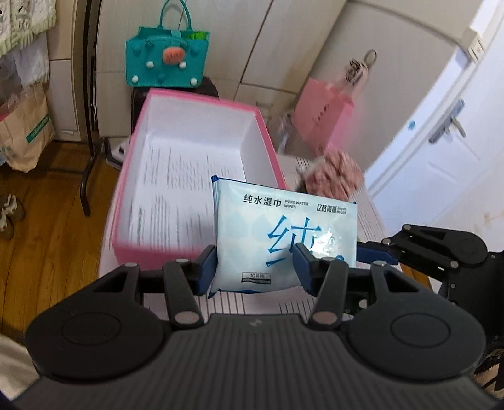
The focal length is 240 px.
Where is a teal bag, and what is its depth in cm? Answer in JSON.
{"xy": [161, 57], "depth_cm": 67.7}
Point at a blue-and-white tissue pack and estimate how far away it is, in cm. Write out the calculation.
Location: (260, 222)
Endpoints: (282, 289), (284, 190)
Size in the image = sqrt((284 - 282)^2 + (289 - 190)^2) = 99 px
Actual size: about 7.0 cm
Depth = focal length * actual size / size in the image = 240 * 7.0 / 99 = 17.0 cm
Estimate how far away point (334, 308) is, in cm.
6.3
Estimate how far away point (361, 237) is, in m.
0.473
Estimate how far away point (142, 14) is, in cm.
64.6
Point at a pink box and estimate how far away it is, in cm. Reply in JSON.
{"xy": [188, 138], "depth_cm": 44.0}
